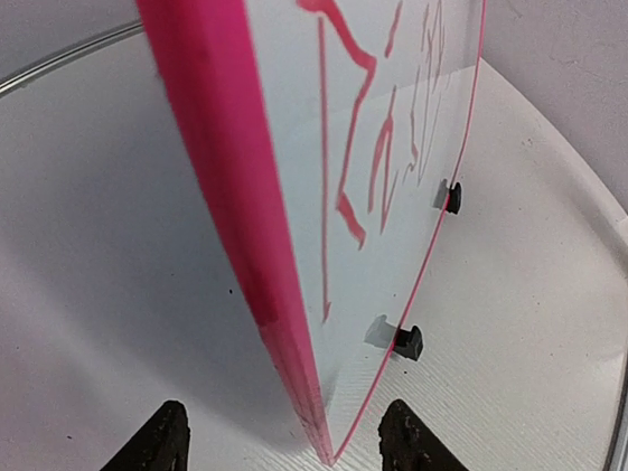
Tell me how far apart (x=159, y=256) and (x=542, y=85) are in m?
0.678

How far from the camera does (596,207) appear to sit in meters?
0.510

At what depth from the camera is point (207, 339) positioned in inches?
9.26

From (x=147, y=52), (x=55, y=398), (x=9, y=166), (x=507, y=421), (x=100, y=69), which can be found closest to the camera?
(x=55, y=398)

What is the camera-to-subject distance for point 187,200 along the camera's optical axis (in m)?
0.276

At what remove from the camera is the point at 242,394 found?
8.89 inches

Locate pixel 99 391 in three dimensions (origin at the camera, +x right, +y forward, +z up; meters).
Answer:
(-0.130, 0.194, -0.097)

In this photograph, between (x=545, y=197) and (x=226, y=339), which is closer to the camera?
(x=226, y=339)

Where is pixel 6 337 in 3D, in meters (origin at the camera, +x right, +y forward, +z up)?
(-0.197, 0.183, -0.068)

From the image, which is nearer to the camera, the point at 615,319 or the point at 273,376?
the point at 273,376

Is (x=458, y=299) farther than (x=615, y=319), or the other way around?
(x=615, y=319)

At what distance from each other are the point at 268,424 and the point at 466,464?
0.164 meters

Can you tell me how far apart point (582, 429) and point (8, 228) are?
557 millimetres

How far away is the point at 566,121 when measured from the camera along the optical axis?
57.7 centimetres

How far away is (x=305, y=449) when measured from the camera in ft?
0.726

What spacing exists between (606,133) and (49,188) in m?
0.804

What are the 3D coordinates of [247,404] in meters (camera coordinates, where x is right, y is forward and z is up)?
(-0.041, 0.224, -0.108)

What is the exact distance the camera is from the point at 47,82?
0.916 ft

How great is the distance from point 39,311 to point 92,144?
5.62 inches

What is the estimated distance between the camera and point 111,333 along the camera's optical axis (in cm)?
21.3

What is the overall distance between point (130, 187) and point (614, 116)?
0.737m

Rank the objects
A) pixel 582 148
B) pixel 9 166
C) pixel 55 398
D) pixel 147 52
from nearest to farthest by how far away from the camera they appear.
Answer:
1. pixel 55 398
2. pixel 9 166
3. pixel 147 52
4. pixel 582 148

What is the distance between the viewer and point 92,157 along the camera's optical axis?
0.866 feet
